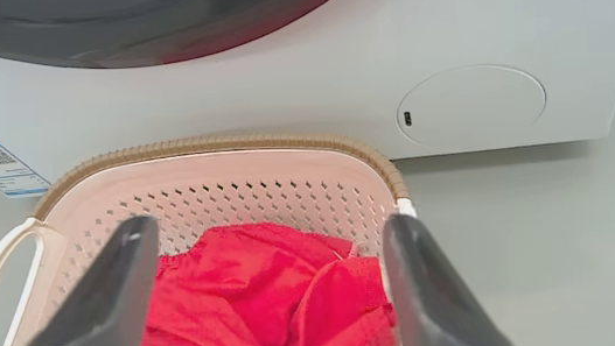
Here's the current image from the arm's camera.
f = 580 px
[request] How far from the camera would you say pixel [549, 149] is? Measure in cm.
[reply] About 51.9 centimeters
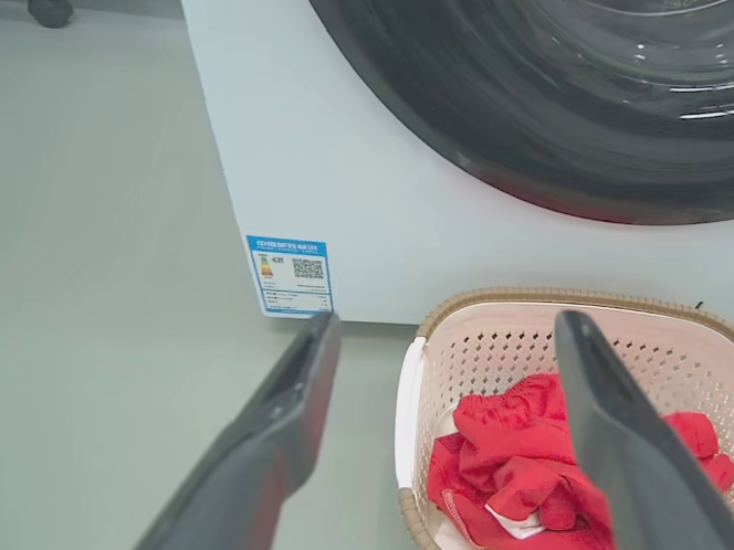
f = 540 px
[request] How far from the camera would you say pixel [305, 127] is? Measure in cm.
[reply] About 41.2 centimeters
